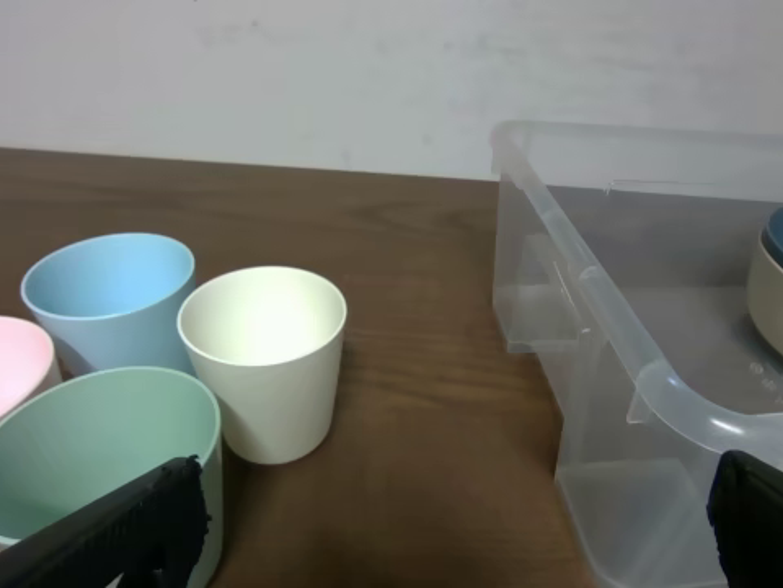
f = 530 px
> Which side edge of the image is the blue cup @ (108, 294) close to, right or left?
left
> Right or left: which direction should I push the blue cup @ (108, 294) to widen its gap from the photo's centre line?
left
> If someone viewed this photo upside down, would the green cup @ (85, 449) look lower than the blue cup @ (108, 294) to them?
no
